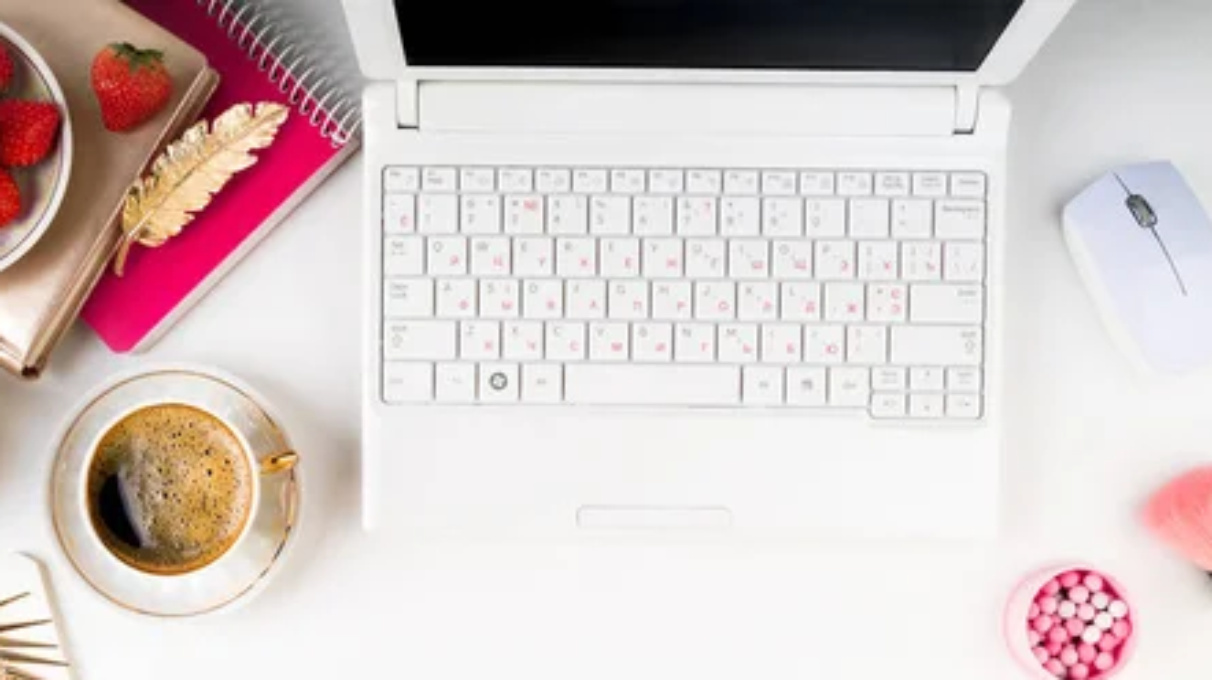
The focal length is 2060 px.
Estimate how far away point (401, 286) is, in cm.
82.0
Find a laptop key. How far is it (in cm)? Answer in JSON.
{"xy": [653, 385], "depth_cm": 82.4}
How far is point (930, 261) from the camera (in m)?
0.820
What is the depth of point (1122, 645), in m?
0.846
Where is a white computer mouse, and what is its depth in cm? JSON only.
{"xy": [1155, 267], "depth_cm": 83.8}
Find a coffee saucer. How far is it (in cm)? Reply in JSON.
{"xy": [250, 538], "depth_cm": 83.5}
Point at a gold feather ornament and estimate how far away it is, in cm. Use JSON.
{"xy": [193, 174], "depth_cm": 84.2}
